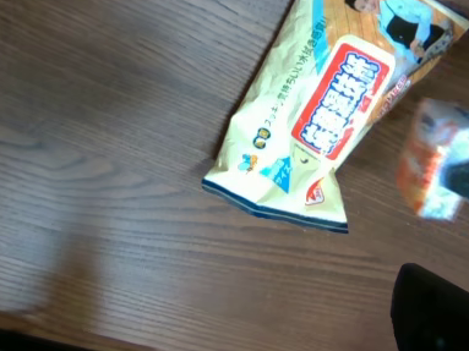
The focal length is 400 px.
If you want to line up with the glossy plastic liner pack located at column 367, row 33, is it a left or a right move?
Answer:
right
From the tips of the fingers, how far forward along the approach axis is the glossy plastic liner pack located at column 367, row 33 in centimetres?
Answer:
24
